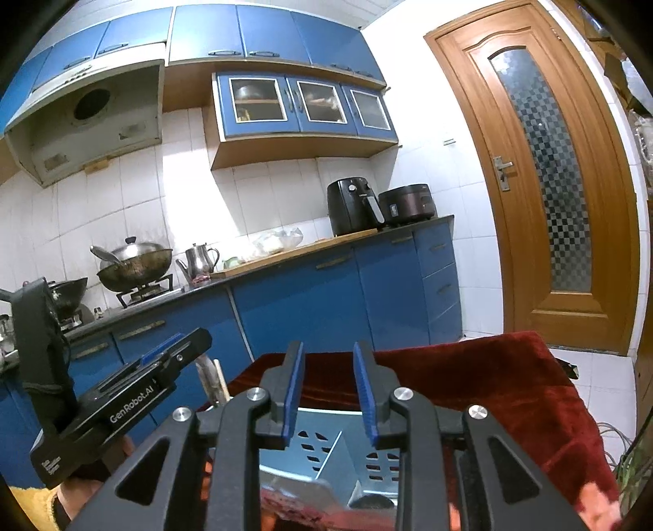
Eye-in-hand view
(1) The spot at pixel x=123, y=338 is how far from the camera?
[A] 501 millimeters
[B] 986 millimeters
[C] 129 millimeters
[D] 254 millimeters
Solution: A
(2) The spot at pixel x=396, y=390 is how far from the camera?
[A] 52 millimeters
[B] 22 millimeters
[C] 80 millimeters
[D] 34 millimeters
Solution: C
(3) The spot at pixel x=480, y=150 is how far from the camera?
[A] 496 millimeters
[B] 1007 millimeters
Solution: B
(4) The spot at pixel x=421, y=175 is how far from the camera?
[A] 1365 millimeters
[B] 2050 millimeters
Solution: A
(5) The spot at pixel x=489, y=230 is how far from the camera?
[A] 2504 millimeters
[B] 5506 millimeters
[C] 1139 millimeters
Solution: C
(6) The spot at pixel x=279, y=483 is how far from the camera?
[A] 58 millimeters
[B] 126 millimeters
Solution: B
